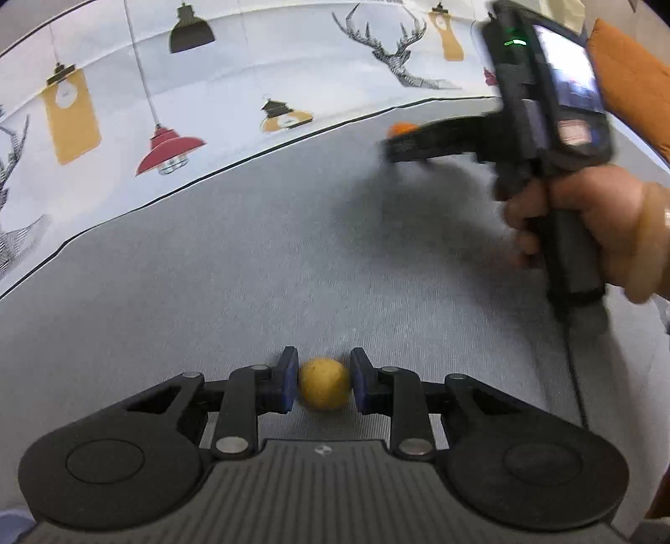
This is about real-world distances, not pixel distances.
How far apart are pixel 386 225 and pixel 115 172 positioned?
282 mm

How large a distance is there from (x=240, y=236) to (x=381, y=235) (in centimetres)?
10.1

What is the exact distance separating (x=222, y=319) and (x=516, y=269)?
0.676 ft

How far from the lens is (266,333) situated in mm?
174

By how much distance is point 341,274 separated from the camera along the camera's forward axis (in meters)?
0.199

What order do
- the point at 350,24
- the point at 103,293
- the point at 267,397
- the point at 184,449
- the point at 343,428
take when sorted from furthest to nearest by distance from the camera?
the point at 350,24
the point at 103,293
the point at 343,428
the point at 267,397
the point at 184,449

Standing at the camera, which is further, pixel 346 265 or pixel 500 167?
pixel 346 265

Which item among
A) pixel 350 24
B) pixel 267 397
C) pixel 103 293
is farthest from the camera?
pixel 350 24

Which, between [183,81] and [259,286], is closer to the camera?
[259,286]

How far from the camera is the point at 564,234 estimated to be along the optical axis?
0.135 metres

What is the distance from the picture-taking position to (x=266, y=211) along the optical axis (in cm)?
23.4

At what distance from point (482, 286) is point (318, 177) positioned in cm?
16.0

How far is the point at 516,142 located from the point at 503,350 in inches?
4.73

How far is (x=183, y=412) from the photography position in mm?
70

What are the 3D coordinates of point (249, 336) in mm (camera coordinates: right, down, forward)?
(-44, 32, 173)

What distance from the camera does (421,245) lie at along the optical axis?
0.215 m

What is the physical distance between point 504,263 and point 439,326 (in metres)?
0.081

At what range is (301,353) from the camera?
0.167 m

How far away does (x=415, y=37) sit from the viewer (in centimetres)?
39.1

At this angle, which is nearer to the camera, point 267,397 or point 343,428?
point 267,397

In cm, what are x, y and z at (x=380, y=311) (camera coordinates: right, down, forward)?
(3.2, 1.9, 18.3)

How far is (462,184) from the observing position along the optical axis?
0.257 metres

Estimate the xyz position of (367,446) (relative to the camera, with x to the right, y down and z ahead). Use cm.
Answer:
(0.9, 3.6, 6.1)
